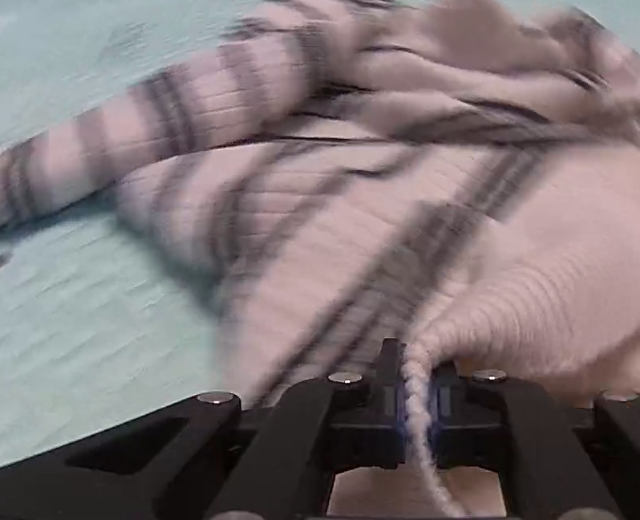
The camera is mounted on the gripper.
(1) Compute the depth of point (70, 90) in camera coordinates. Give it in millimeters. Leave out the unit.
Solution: 427
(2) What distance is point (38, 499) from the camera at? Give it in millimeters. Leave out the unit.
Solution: 68
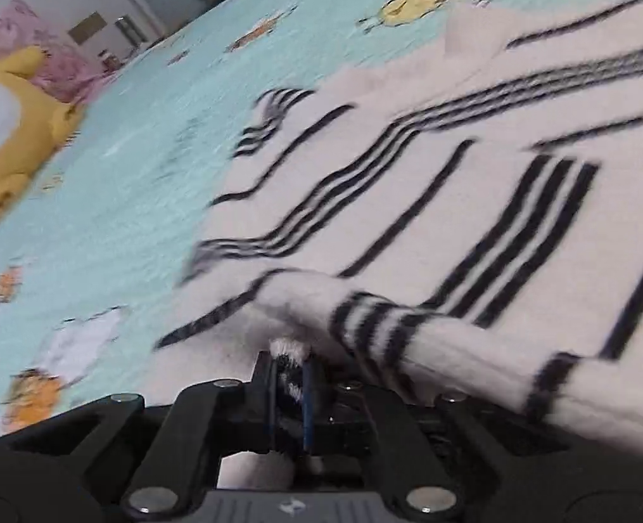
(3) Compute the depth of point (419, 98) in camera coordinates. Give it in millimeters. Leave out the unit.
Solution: 236
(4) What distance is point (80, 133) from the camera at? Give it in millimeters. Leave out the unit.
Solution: 978
